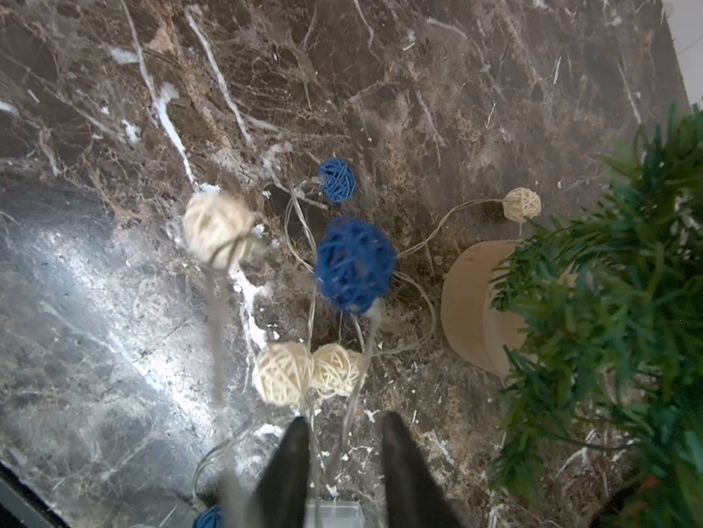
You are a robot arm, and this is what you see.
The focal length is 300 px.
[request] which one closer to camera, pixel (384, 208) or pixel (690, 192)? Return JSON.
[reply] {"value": "pixel (690, 192)"}
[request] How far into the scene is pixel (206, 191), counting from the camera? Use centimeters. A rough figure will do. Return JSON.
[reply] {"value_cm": 19}
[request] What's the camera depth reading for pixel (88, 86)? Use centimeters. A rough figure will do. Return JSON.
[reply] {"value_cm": 17}
